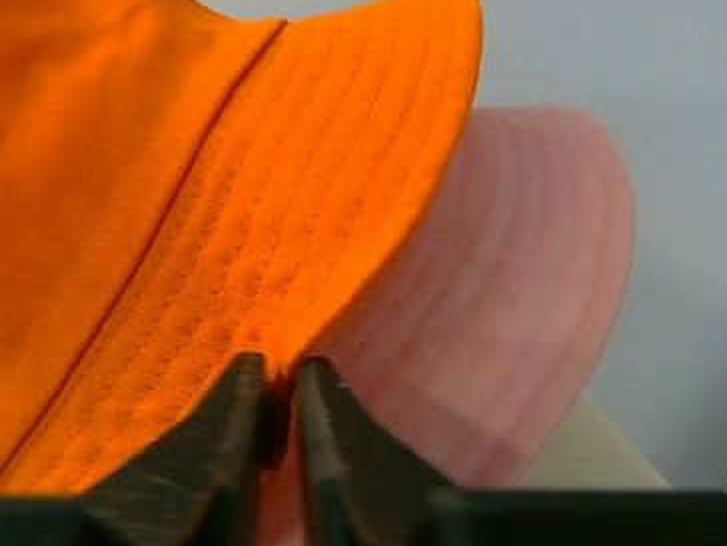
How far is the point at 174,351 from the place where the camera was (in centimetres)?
15.8

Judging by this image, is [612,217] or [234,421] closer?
[234,421]

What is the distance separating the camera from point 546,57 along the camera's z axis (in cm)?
54.0

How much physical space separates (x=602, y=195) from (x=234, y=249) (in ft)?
0.286

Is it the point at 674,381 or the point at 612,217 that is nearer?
the point at 612,217

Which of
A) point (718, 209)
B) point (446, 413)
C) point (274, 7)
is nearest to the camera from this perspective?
point (446, 413)

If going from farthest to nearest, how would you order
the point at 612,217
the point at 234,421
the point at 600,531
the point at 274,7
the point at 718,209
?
1. the point at 718,209
2. the point at 274,7
3. the point at 612,217
4. the point at 234,421
5. the point at 600,531

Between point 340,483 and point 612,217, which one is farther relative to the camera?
point 612,217

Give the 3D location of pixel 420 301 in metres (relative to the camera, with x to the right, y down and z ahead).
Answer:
(0.012, 0.006, 0.171)

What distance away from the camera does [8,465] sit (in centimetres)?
16.1

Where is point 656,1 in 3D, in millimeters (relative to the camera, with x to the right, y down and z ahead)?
(192, -180, 535)

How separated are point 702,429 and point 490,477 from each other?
20.02 inches

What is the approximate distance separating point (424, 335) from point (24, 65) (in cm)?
11.1

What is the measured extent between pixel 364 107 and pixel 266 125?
0.070 ft

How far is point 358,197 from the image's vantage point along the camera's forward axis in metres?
0.156

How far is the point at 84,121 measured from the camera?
0.568 ft

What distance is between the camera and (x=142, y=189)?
168mm

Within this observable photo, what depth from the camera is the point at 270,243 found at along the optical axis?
0.515 ft

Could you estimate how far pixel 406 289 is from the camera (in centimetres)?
17.1

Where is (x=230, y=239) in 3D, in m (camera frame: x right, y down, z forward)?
(-0.027, -0.007, 0.160)

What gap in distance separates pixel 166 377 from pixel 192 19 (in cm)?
8.8

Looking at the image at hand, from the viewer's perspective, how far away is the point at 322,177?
0.160 meters

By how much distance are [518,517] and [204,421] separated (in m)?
0.076
